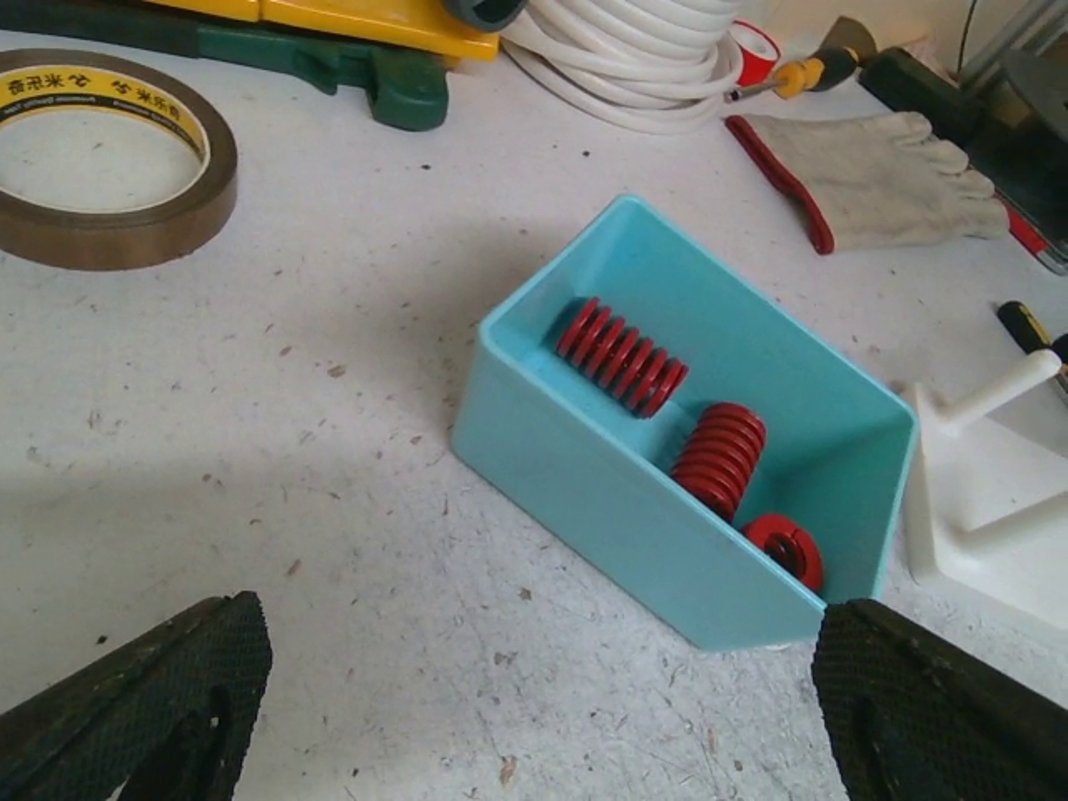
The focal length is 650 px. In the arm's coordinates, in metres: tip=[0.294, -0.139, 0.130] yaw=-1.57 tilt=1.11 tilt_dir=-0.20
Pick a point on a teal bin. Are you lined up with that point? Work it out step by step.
Teal bin: pixel (588, 466)
Going straight down, the gripper lands at: (398, 756)
Gap right in the image ≈ 0.038 m
Gap up in the image ≈ 0.075 m
Image right, in the arm's axes = (cos(yaw), sin(yaw)) = (cos(-1.57), sin(-1.57)) = (0.001, -1.000)
Image up, in the arm's axes = (-sin(yaw), cos(yaw)) = (1.000, 0.001)
Move = gap right · image right + gap up · image up = 0.038 · (0.001, -1.000) + 0.075 · (1.000, 0.001) = (0.075, -0.038) m
New position = tip + move = (0.294, -0.139) + (0.075, -0.038) = (0.369, -0.177) m
Distance to move = √(0.075² + (-0.038)²) = 0.084 m
Lined up (within 0.02 m)? 0.084 ≥ 0.02, so no
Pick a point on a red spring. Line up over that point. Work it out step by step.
Red spring: pixel (609, 351)
Going straight down, the gripper lands at: (398, 756)
Gap right in the image ≈ 0.063 m
Gap up in the image ≈ 0.151 m
Image right, in the arm's axes = (cos(yaw), sin(yaw)) = (cos(-1.57), sin(-1.57)) = (0.001, -1.000)
Image up, in the arm's axes = (-sin(yaw), cos(yaw)) = (1.000, 0.001)
Move = gap right · image right + gap up · image up = 0.063 · (0.001, -1.000) + 0.151 · (1.000, 0.001) = (0.151, -0.063) m
New position = tip + move = (0.294, -0.139) + (0.151, -0.063) = (0.445, -0.202) m
Distance to move = √(0.151² + (-0.063)²) = 0.164 m
Lined up before moving (within 0.02 m)? 0.164 ≥ 0.02, so no
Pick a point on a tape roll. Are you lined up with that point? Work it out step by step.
Tape roll: pixel (42, 82)
Going straight down, the gripper lands at: (398, 756)
Gap right in the image ≈ -0.174 m
Gap up in the image ≈ 0.221 m
Image right, in the arm's axes = (cos(yaw), sin(yaw)) = (cos(-1.57), sin(-1.57)) = (0.001, -1.000)
Image up, in the arm's axes = (-sin(yaw), cos(yaw)) = (1.000, 0.001)
Move = gap right · image right + gap up · image up = -0.174 · (0.001, -1.000) + 0.221 · (1.000, 0.001) = (0.221, 0.174) m
New position = tip + move = (0.294, -0.139) + (0.221, 0.174) = (0.515, 0.035) m
Distance to move = √(0.221² + 0.174²) = 0.281 m
Lined up (within 0.02 m)? 0.281 ≥ 0.02, so no
